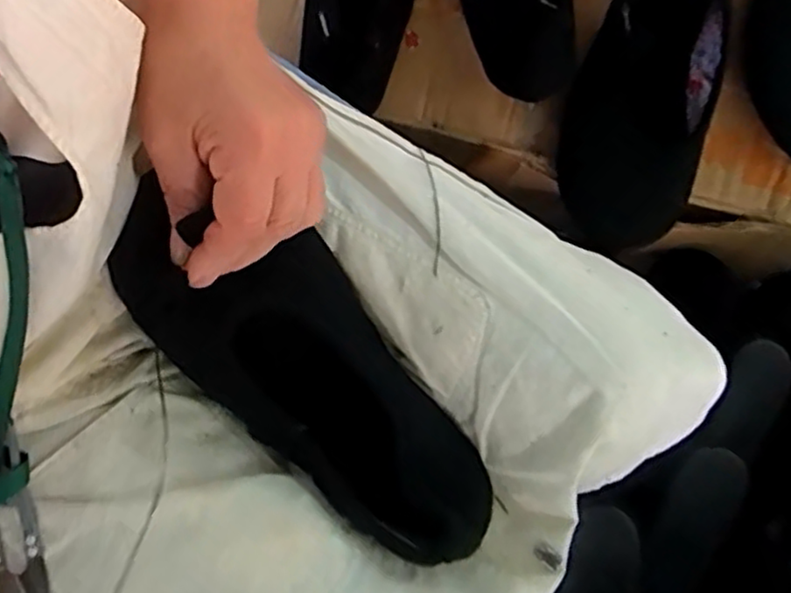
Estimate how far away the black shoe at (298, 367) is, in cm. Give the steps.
Edge pixels: (137, 189), (484, 536)
Physical size parallel to the image plane ≈ 25.7 cm
Size in pixels = sqrt((484 - 137)^2 + (536 - 189)^2) = 491 px
Focal length ≈ 690 px
Depth = focal length * physical size / size in pixels = 690 * 25.7 / 491 = 36.1 cm
